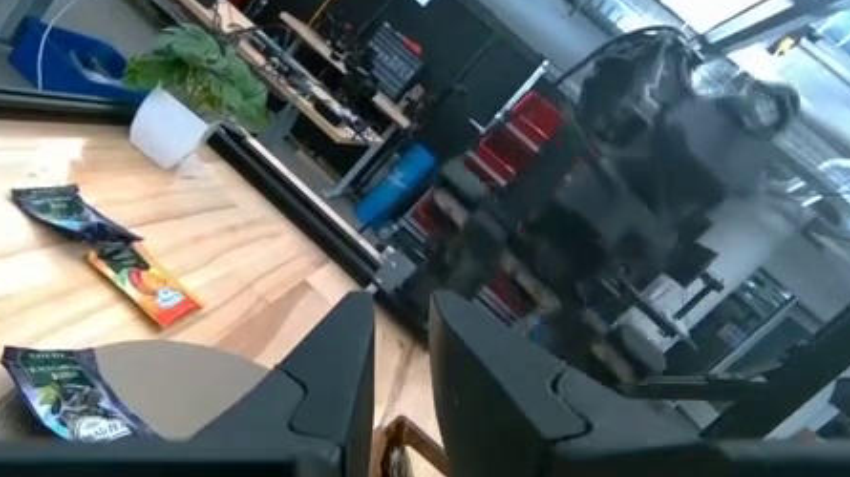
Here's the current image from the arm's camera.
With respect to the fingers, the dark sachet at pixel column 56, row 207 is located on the left.
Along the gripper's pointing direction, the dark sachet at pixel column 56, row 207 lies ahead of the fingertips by 31.6 centimeters.
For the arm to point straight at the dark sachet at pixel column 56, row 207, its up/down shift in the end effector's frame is 8.8 centimeters down.
